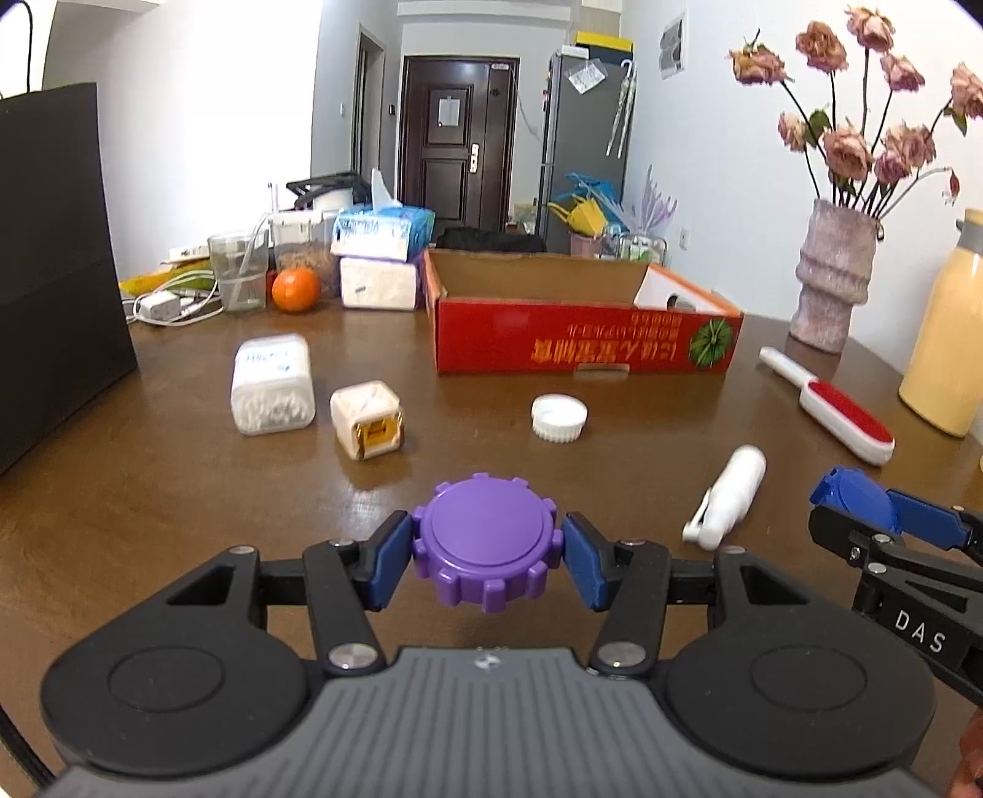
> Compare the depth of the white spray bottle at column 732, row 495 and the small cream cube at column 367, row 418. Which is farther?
The small cream cube.
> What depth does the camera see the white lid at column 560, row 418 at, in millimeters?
Approximately 335 mm.
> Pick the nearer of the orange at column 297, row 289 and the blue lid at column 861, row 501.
The blue lid.
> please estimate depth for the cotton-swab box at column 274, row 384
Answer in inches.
Approximately 12.0 in.
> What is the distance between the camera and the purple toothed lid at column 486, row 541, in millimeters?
Approximately 135 mm.
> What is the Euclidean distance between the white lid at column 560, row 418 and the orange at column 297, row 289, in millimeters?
Approximately 384 mm.
